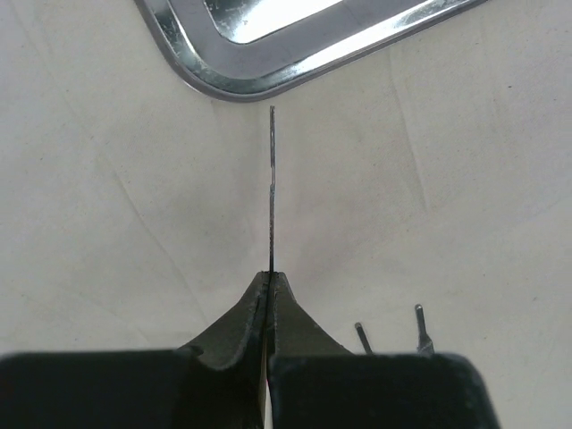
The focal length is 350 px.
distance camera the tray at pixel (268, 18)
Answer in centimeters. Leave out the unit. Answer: 13.9
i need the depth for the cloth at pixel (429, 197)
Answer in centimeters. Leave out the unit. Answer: 17.4
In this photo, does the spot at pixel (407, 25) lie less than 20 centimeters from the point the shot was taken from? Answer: Yes.
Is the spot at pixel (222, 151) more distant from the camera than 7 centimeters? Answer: Yes.
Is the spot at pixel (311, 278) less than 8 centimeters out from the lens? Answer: No.
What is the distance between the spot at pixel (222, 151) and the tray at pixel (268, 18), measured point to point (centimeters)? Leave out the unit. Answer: 5.8
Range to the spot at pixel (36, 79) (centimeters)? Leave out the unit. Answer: 14.4
